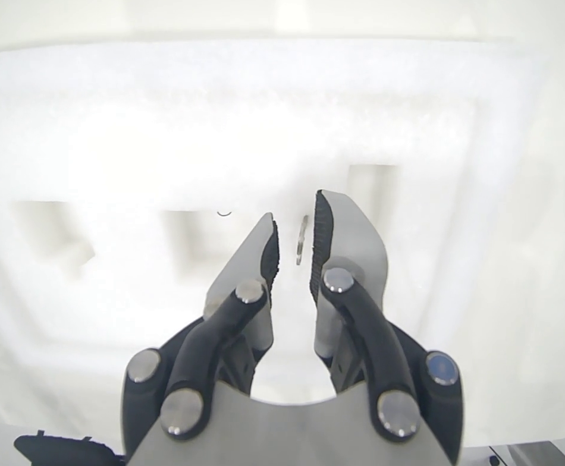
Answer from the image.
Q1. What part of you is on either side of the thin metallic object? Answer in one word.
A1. Jaws

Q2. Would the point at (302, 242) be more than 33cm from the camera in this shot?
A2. no

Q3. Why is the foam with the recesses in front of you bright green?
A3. It isn't green; it's white.

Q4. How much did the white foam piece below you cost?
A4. Can't tell from the photo.

